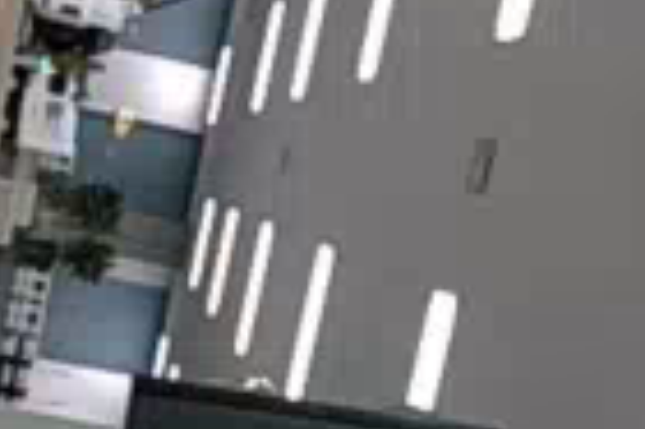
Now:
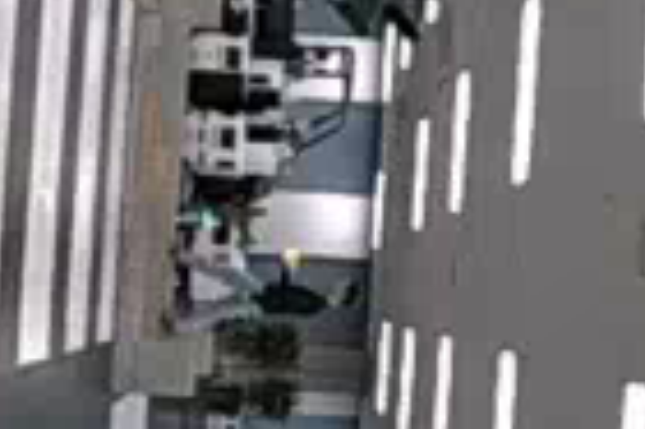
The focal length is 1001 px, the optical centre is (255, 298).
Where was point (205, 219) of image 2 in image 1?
[42, 65]
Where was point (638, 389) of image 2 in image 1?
[444, 297]
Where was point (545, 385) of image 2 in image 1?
[357, 282]
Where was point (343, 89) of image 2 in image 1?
out of view
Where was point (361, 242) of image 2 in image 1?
[197, 115]
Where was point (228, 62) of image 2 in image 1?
out of view
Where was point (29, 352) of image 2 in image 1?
out of view
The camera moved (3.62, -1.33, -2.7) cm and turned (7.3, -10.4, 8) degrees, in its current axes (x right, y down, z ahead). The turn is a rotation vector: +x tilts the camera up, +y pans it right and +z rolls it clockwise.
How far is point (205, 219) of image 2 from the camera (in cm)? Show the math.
In image 1: (42, 65)
Lens distortion: small
With the camera's turn undone = (42, 65) rotated by (-7.3, 10.4, -8) degrees = (209, 218)
Shift in x = 209 - 205 = 4 px, too small to triangulate
Depth ≈ 941.0 cm
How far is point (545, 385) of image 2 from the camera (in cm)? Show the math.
In image 1: (357, 282)
Lens distortion: small
With the camera's turn undone = (357, 282) rotated by (-7.3, 10.4, -8) degrees = (553, 384)
Shift in x = 553 - 545 = 8 px, too small to triangulate
Depth ≈ 569.6 cm
